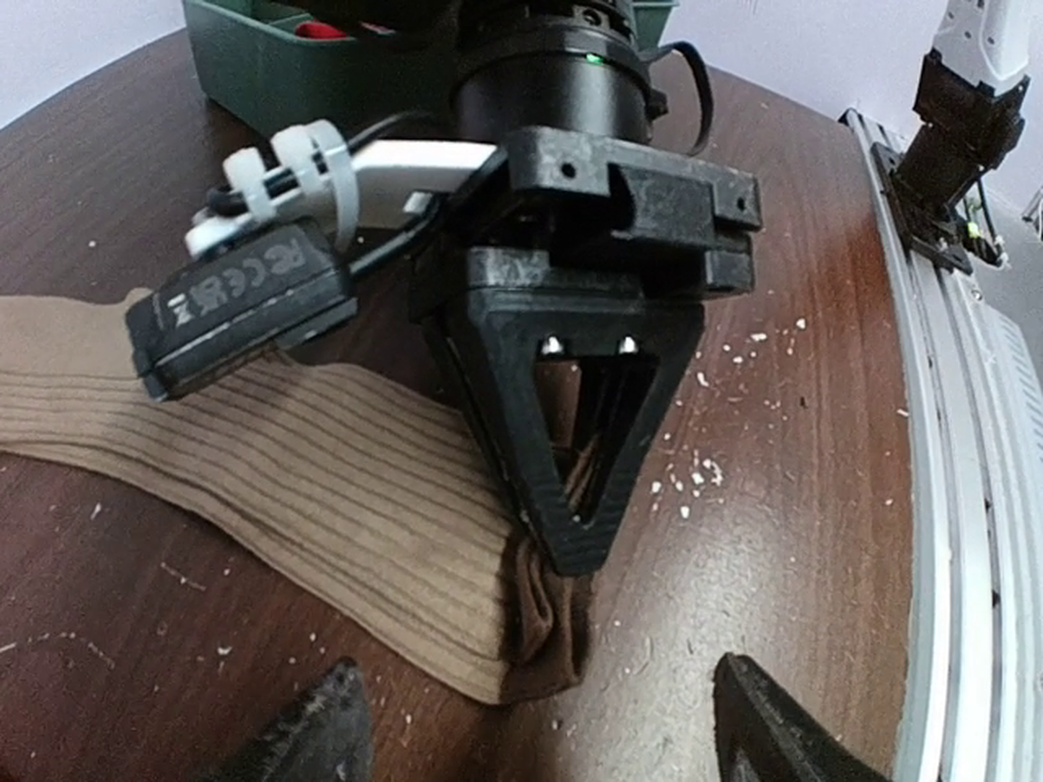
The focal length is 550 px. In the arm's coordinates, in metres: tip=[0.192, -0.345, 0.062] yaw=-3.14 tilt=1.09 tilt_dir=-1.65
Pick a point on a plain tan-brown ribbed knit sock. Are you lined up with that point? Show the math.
Plain tan-brown ribbed knit sock: at (338, 473)
Where the gripper would land, going straight down: (514, 712)
Error right in the image ≈ -0.059 m
Error up in the image ≈ 0.067 m
Image right, in the arm's axes = (cos(yaw), sin(yaw)) = (cos(-3.14), sin(-3.14)) = (-1.000, -0.002)
Image up, in the arm's axes = (-sin(yaw), cos(yaw)) = (0.002, -1.000)
Move = error right · image right + error up · image up = -0.059 · (-1.000, -0.002) + 0.067 · (0.002, -1.000) = (0.059, -0.067) m
New position = tip + move = (0.192, -0.345) + (0.059, -0.067) = (0.251, -0.412) m
Length of the move = √(0.059² + (-0.067)²) = 0.089 m
Lined up (within 0.02 m)? 0.089 ≥ 0.02, so no
